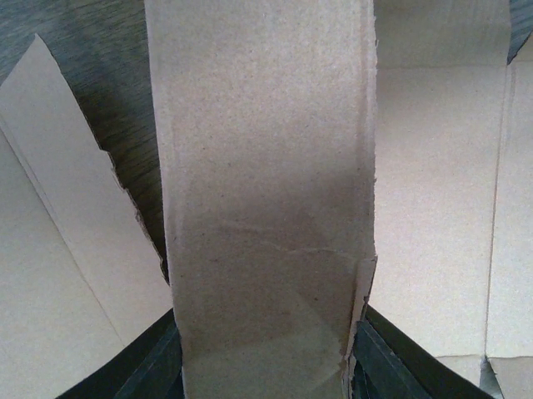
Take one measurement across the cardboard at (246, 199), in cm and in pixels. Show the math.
Physical size ~ 4.6 cm
Edges: (163, 199), (372, 199)
Size in the image = 372 - 163 = 209 px
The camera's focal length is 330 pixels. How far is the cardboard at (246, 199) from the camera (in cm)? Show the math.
Distance from the camera = focal length * physical size / size in the image = 330 * 4.6 / 209 = 7.3 cm
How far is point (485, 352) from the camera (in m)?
0.204
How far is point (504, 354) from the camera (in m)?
0.204
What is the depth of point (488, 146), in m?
0.190
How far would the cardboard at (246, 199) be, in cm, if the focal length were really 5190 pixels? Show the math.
Distance from the camera = focal length * physical size / size in the image = 5190 * 4.6 / 209 = 114.2 cm
